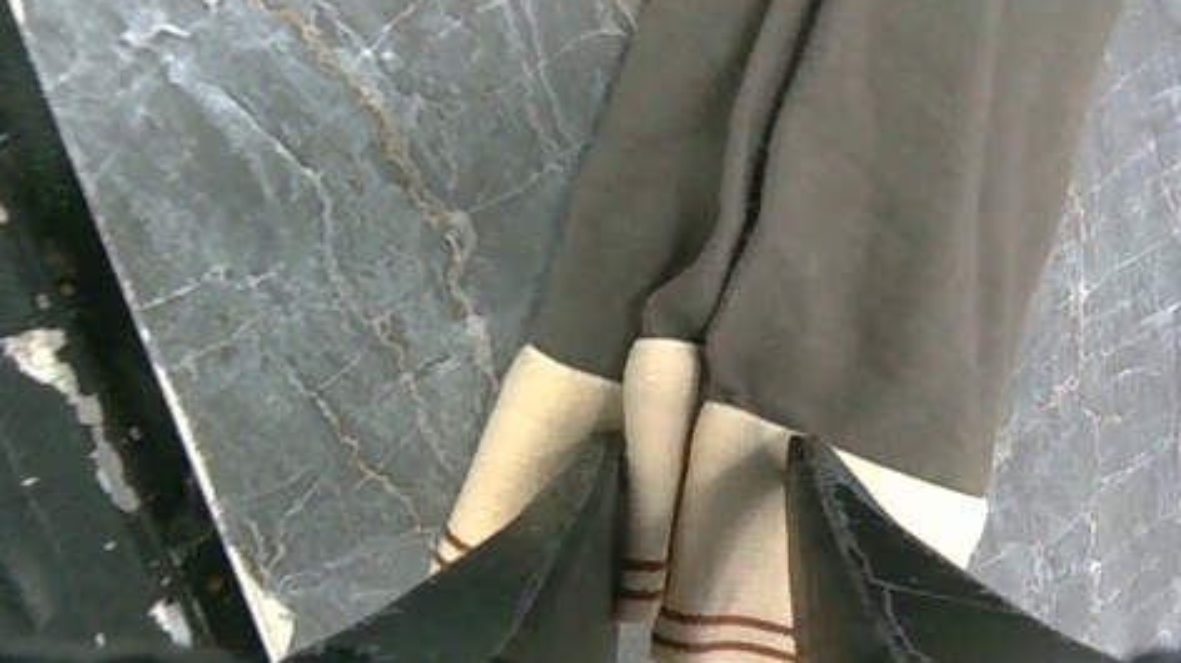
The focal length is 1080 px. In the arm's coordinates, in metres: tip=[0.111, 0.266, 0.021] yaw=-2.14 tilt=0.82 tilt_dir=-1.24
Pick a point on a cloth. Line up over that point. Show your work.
Cloth: at (819, 188)
Spot straight below the gripper: (700, 456)
Offset right in the image: about 0.026 m
Offset up in the image: about 0.034 m
Image right, in the arm's axes = (cos(yaw), sin(yaw)) = (cos(-2.14), sin(-2.14)) = (-0.539, -0.842)
Image up, in the arm's axes = (-sin(yaw), cos(yaw)) = (0.842, -0.539)
Move = offset right * image right + offset up * image up = 0.026 * (-0.539, -0.842) + 0.034 * (0.842, -0.539) = (0.015, -0.040) m
New position = tip + move = (0.111, 0.266) + (0.015, -0.040) = (0.126, 0.226) m
Distance to move = sqrt(0.015^2 + (-0.040)^2) = 0.043 m
Already lined up (within 0.02 m)? 0.043 >= 0.02, so no
